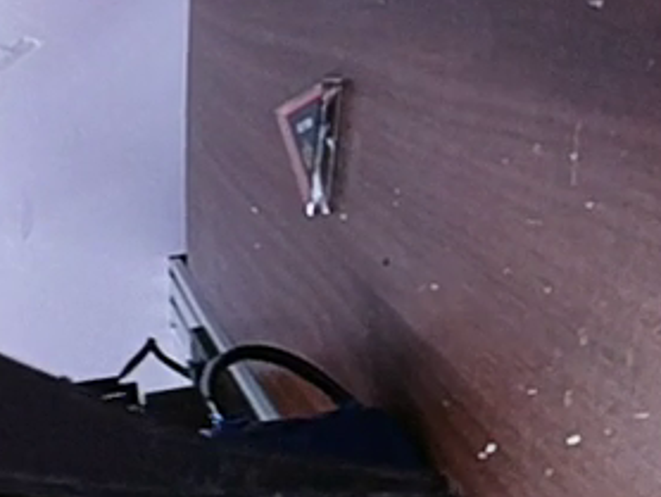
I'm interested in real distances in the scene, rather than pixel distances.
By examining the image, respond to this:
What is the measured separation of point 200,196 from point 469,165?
39.6 cm

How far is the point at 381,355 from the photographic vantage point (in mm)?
358

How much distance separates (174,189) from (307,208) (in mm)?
357

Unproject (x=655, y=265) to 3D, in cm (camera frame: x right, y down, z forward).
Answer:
(8.4, 0.4, 19.7)

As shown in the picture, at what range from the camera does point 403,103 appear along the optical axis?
0.32m

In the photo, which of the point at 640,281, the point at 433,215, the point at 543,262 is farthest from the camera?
the point at 433,215

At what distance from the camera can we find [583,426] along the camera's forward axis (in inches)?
9.09

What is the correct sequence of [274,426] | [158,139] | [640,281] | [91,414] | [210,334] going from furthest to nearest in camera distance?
1. [158,139]
2. [210,334]
3. [274,426]
4. [640,281]
5. [91,414]

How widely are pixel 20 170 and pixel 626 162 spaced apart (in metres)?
0.60

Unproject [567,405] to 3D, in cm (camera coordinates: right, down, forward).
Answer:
(7.3, 4.9, 23.9)

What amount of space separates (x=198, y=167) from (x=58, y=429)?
1.801 feet

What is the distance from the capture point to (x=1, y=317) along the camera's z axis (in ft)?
2.39

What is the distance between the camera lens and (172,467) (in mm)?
104

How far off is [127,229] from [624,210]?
602 mm

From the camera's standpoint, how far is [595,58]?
21.0 centimetres

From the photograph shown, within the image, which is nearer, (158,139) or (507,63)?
(507,63)

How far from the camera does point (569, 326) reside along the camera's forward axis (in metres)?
0.23

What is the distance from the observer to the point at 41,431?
0.11 metres

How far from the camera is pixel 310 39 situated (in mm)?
399

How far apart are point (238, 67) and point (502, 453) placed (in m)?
0.33

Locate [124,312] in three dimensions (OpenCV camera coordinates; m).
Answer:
(-0.203, 0.062, 0.777)

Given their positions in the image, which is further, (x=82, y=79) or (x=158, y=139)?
(x=158, y=139)
